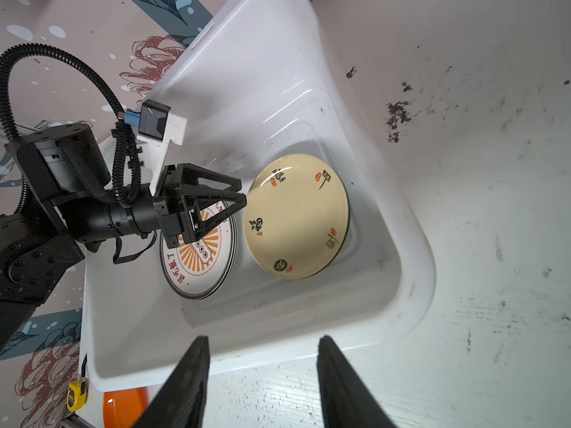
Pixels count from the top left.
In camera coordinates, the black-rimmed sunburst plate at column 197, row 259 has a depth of 15.8 inches.
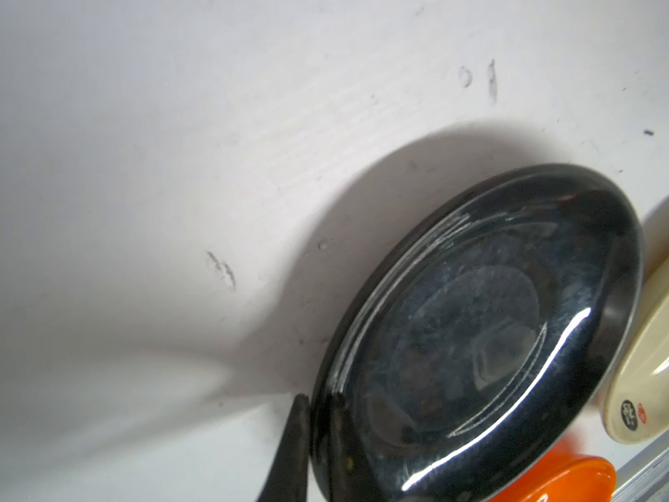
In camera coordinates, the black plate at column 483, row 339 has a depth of 4.8 inches.
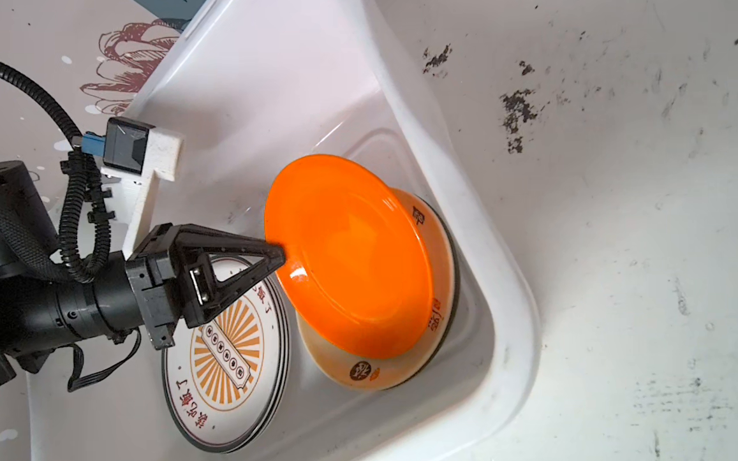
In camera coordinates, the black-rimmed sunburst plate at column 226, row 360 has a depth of 16.8 inches.
